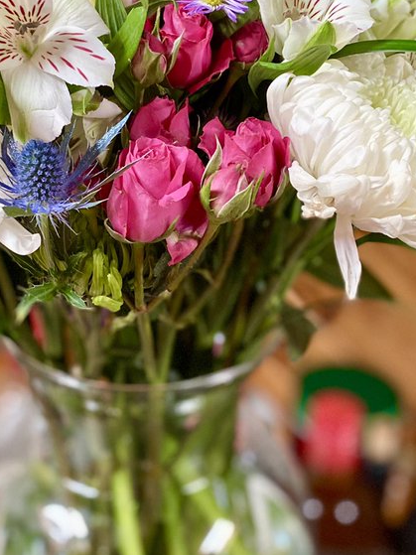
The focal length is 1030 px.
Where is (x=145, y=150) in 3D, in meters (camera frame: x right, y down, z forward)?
(-0.02, -0.05, 0.38)

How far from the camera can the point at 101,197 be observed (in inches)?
15.9

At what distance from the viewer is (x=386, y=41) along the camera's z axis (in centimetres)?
41

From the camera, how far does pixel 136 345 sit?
20.9 inches

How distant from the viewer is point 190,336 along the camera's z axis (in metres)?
0.55

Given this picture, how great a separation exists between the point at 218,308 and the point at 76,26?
7.9 inches

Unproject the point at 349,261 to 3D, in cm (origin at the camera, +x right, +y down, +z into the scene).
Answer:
(6, -1, 42)

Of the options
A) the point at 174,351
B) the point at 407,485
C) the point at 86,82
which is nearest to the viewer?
the point at 86,82

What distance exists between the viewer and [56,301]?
0.50 m

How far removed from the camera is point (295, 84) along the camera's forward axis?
0.39 m

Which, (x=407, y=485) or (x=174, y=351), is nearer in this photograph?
(x=174, y=351)

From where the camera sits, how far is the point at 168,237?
400 millimetres

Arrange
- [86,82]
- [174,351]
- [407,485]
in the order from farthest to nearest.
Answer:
[407,485] → [174,351] → [86,82]

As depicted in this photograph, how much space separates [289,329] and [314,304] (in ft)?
0.12

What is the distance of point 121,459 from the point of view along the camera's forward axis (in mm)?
587

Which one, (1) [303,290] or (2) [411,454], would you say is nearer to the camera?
(1) [303,290]

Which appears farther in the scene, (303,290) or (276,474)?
(276,474)

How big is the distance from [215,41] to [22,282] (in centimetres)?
15

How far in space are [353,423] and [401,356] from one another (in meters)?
1.25

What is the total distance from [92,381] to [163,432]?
6 cm

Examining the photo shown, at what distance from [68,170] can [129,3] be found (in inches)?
3.1

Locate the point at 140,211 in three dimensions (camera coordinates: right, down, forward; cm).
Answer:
(-3, -2, 38)

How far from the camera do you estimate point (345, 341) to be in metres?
2.15
